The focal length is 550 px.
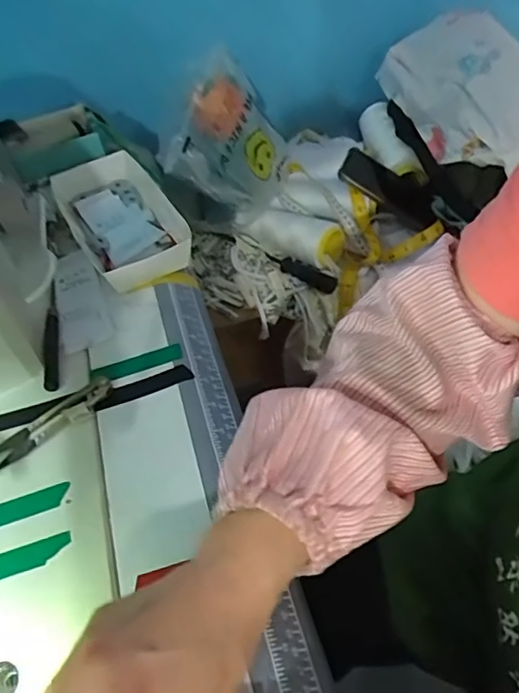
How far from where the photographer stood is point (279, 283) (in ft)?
2.44

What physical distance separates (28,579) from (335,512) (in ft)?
0.67

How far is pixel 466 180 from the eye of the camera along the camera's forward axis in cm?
78.9

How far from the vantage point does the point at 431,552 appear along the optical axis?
0.48 meters

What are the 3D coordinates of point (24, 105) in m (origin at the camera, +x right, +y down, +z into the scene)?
(-0.354, -0.363, 0.826)

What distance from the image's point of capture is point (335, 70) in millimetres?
1131

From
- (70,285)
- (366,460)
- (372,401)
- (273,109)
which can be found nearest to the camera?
(366,460)

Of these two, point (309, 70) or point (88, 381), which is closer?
point (88, 381)

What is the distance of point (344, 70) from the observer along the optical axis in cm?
115.6

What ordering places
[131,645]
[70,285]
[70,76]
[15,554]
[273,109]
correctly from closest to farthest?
[131,645]
[15,554]
[70,285]
[70,76]
[273,109]

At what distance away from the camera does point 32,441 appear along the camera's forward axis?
40.9 cm

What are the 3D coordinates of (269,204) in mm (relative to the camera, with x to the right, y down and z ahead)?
(14, -203, 781)

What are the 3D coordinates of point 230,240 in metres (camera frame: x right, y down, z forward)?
(-0.042, -0.156, 0.808)

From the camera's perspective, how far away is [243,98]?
69.4cm

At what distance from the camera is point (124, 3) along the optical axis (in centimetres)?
52.4

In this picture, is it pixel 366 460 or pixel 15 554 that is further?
pixel 15 554

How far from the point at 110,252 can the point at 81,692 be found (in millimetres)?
390

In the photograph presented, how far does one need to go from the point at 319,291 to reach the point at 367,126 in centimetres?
32.6

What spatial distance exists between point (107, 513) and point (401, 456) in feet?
0.66

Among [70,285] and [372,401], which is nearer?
[372,401]

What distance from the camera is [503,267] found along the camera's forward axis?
28.3 cm

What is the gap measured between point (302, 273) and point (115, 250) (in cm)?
28.2

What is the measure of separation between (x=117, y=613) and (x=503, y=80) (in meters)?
0.74
